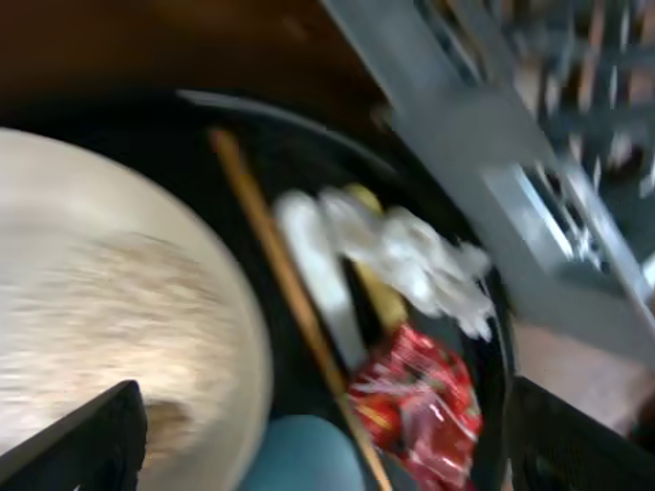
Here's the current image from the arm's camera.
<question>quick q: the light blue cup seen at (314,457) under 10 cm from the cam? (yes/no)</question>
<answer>no</answer>
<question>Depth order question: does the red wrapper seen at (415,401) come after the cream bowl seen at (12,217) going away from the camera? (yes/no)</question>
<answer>yes</answer>
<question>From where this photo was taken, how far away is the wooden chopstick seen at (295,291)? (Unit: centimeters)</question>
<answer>22.8 cm</answer>
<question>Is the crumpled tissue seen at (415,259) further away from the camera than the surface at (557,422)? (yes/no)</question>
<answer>yes</answer>
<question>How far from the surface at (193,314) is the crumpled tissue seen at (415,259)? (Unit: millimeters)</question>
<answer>113 mm</answer>
